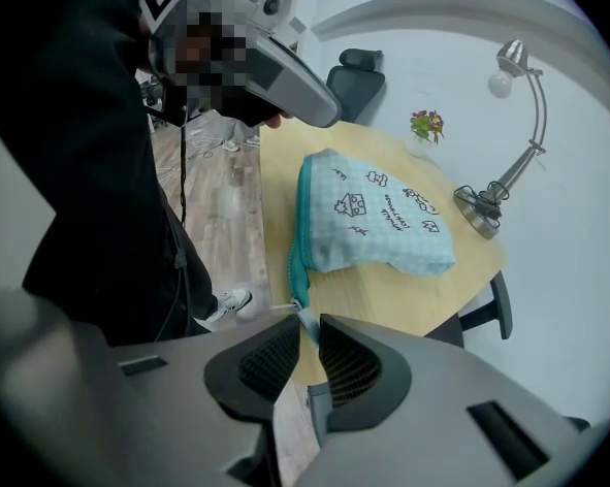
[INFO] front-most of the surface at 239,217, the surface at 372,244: the surface at 372,244
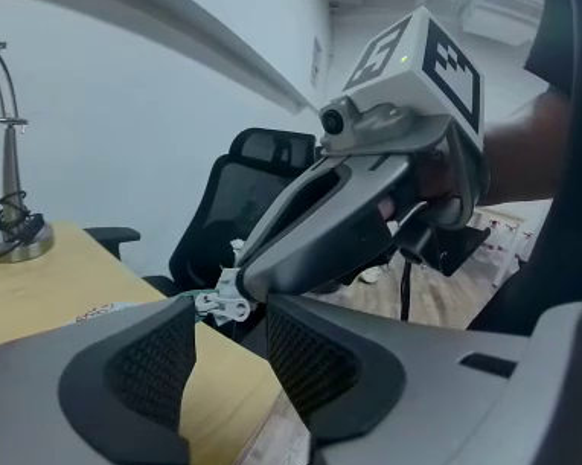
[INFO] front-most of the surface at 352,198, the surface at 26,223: the surface at 352,198
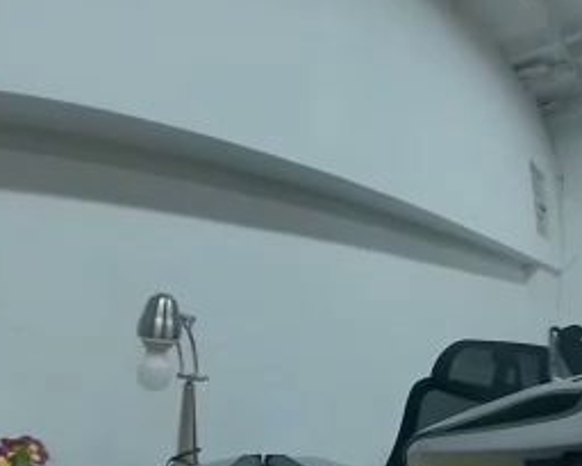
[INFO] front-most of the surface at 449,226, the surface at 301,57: the surface at 301,57
